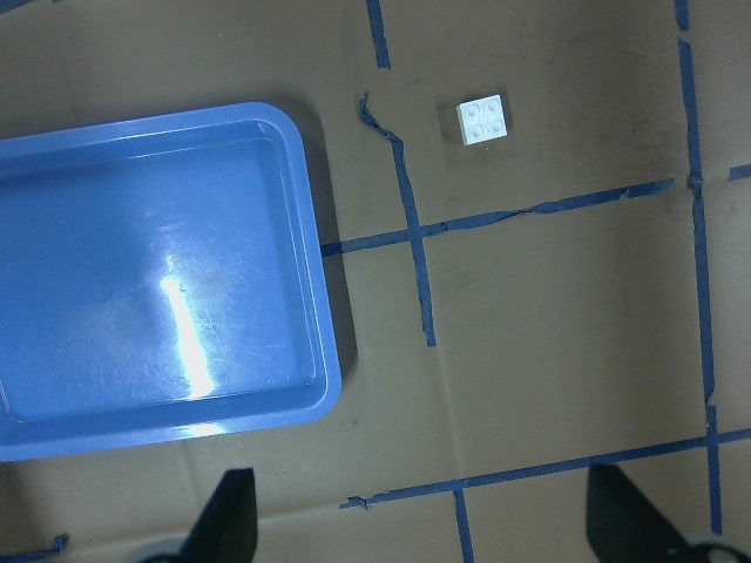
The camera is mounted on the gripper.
- fingertip advance needed to reach the blue tray located at (166, 316) (inches): 12.5
- the blue tray located at (166, 316) horizontal offset from tool tip (inches): left 7.8
